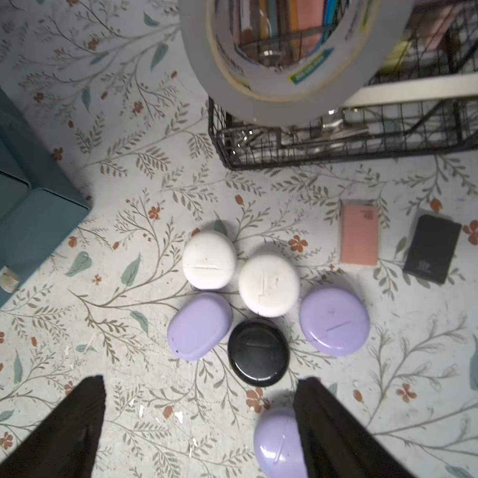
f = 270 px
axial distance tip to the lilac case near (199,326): 0.103 m
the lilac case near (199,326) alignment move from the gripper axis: left 0.004 m, down 0.070 m
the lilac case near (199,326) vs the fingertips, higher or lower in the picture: higher
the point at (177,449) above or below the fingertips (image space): below
